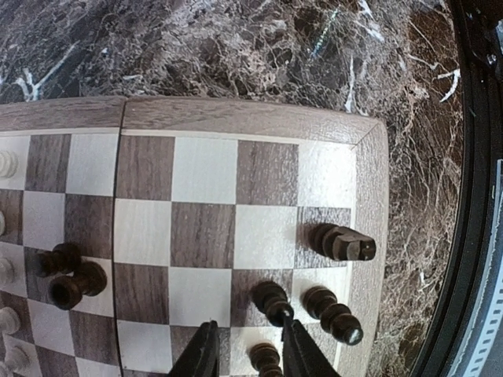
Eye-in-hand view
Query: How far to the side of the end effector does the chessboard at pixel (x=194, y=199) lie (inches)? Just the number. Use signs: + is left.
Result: 1.0
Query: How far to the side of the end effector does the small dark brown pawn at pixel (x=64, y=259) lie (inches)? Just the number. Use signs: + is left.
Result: 3.4
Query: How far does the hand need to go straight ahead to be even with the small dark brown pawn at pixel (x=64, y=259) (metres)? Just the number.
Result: 0.017
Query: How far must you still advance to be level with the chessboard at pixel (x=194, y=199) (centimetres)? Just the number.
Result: 4.8
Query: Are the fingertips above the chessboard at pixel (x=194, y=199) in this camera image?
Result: no
